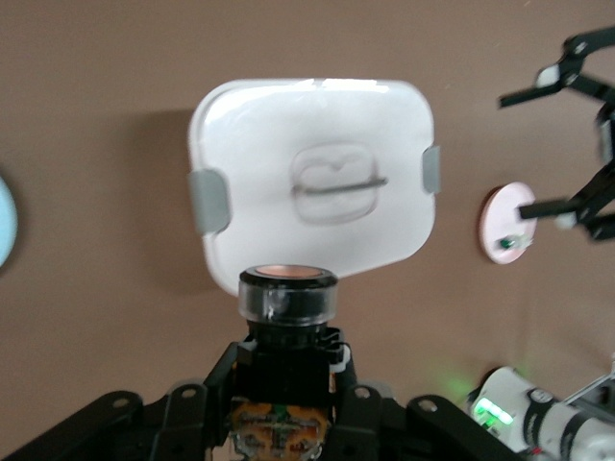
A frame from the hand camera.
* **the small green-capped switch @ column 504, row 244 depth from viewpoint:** 0.85 m.
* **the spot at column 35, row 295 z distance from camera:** 0.45 m.
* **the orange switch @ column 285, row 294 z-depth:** 0.12 m.
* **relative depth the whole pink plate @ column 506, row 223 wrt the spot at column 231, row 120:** 0.47 m.
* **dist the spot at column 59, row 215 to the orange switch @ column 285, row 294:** 0.44 m.
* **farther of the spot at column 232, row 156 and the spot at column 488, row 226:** The spot at column 488, row 226.
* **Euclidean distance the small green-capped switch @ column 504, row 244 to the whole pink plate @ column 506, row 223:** 0.05 m.
